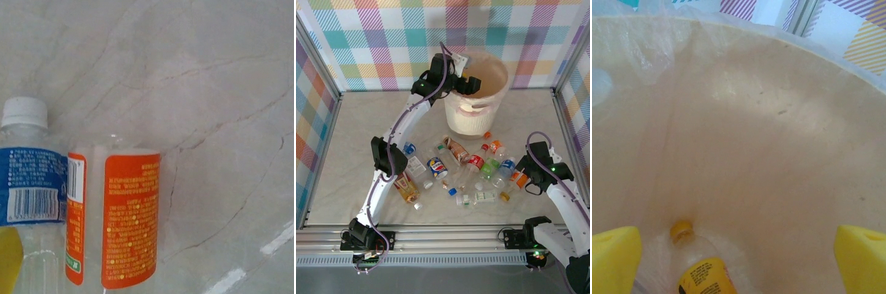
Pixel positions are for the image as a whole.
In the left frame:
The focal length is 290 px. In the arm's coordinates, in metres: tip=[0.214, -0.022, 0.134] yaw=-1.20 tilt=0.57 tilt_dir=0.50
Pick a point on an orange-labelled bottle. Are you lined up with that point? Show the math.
Orange-labelled bottle: at (120, 219)
Where the gripper would land: (177, 197)
Error right in the picture ~ -0.030 m
Error up in the picture ~ -0.005 m
Picture right, in the arm's axes = (cos(yaw), sin(yaw)) = (cos(-1.20), sin(-1.20)) = (0.362, -0.932)
Picture up, in the arm's axes = (-sin(yaw), cos(yaw)) = (0.932, 0.362)
Move = error right * picture right + error up * picture up = -0.030 * (0.362, -0.932) + (-0.005) * (0.932, 0.362) = (-0.016, 0.026) m
New position = tip + move = (0.214, -0.022) + (-0.016, 0.026) = (0.198, 0.004) m
Distance to move = sqrt((-0.016)**2 + 0.026**2) = 0.031 m
Lined up (within 0.02 m)? 0.031 >= 0.02, so no
